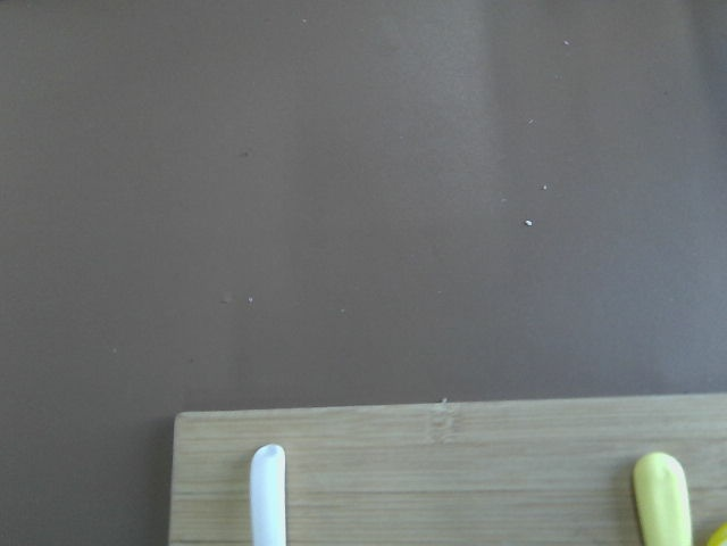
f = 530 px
depth check: the spot at (289, 26) vs the spot at (444, 364), which is farther
Answer in a sentence.
That's the spot at (289, 26).
Say how much deeper the spot at (167, 271) sits than the spot at (577, 473). Tell me briefly.
Just about 7.4 centimetres.
The spot at (76, 69): more than 82 centimetres from the lens or not?
no
Let me know the depth of the spot at (27, 311). Tell me briefly.
Roughly 33.0 centimetres from the viewpoint.
